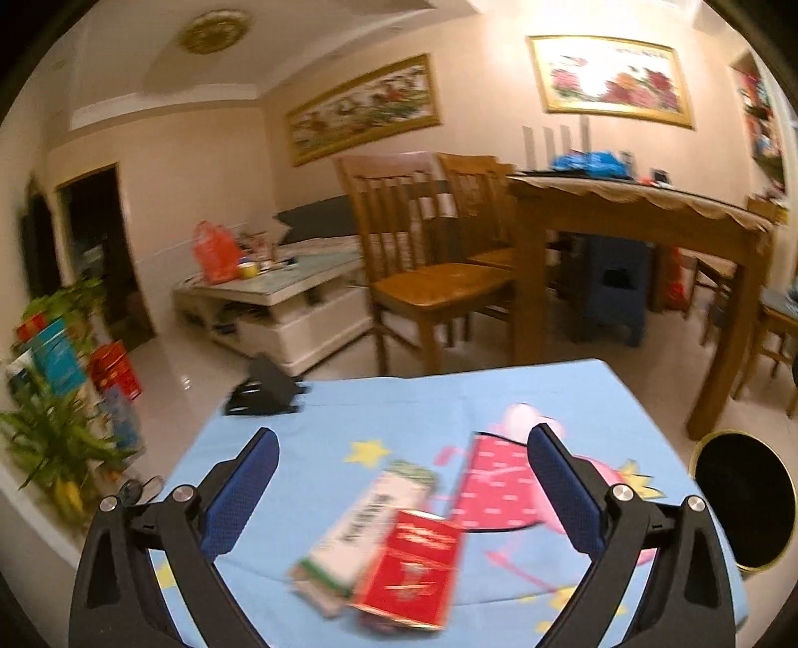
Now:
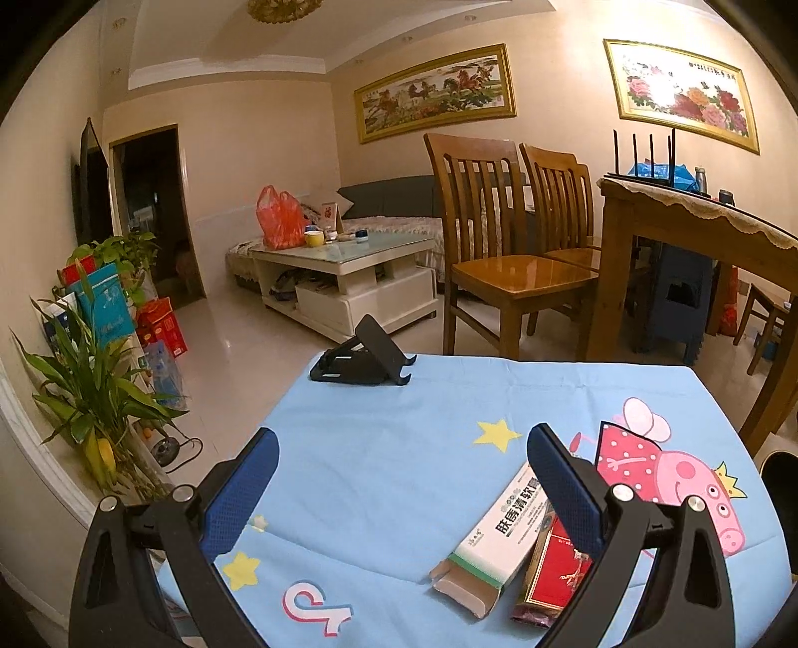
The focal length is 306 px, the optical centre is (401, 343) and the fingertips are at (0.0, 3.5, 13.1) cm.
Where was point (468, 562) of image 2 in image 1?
[318, 567]
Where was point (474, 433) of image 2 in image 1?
[347, 453]
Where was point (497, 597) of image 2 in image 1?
[342, 600]
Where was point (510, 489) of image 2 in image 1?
[358, 504]
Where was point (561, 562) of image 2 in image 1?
[391, 574]
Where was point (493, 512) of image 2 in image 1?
[343, 524]
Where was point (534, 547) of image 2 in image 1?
[370, 557]
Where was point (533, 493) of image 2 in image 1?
[380, 508]
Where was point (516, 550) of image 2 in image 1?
[357, 559]
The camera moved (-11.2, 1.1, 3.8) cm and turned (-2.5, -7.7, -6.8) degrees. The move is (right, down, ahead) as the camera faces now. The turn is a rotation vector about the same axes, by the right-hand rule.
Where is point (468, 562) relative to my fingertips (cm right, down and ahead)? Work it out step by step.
Match in image 1: (318, 567)
Lens distortion: too large to triangulate
Depth by eye ≈ 17.2 cm
Right of the camera ≈ 4.7 cm
Down from the camera ≈ 15.4 cm
From the fingertips = (right, down, depth) - fingertips = (4.7, 15.4, 17.2) - (0.0, 3.5, 13.1) = (4.7, 11.9, 4.1) cm
Between the fingers? no
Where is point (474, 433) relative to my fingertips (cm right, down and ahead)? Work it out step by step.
Match in image 1: (347, 453)
Lens distortion: too large to triangulate
Depth by eye ≈ 32.2 cm
Right of the camera ≈ 8.1 cm
Down from the camera ≈ 10.0 cm
From the fingertips = (right, down, depth) - fingertips = (8.1, 10.0, 32.2) - (0.0, 3.5, 13.1) = (8.1, 6.5, 19.1) cm
Between the fingers? no
